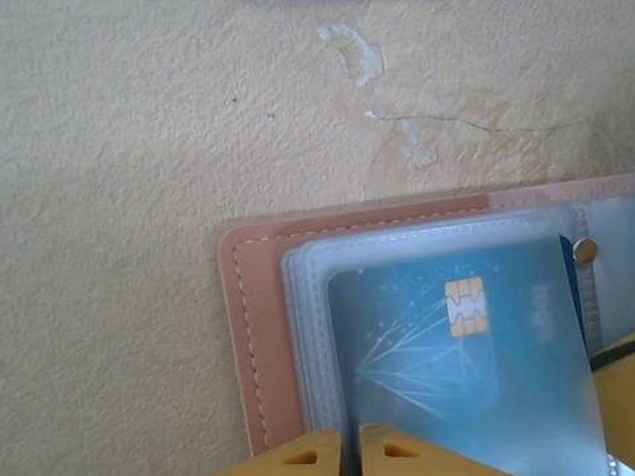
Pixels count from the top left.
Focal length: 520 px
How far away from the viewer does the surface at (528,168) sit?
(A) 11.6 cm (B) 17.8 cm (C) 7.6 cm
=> (A)
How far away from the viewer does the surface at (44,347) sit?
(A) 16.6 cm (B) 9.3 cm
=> (B)
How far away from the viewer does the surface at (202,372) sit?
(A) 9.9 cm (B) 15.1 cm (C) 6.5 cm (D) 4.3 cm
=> (A)
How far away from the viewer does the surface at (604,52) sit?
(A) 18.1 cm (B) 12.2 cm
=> (B)
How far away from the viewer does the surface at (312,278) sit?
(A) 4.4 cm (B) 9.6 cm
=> (B)
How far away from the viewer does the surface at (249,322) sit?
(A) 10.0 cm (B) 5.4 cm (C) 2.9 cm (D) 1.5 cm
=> (A)
